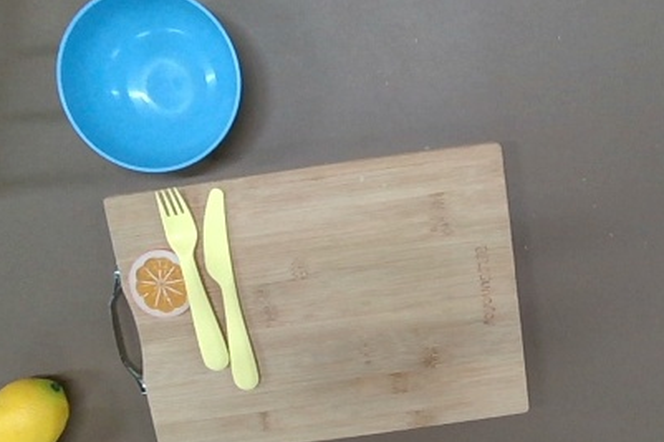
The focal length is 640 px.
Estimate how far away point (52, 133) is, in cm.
52.6
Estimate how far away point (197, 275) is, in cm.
52.9
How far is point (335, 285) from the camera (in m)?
0.54
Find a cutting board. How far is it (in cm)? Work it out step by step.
Location: (358, 287)
Edges: (136, 326), (515, 277)
Apparent size = sqrt((515 - 136)^2 + (326 - 277)^2) = 382 px
Real size ≈ 32.3 cm
Depth = focal length * real size / apparent size = 640 * 32.3 / 382 = 54.1 cm
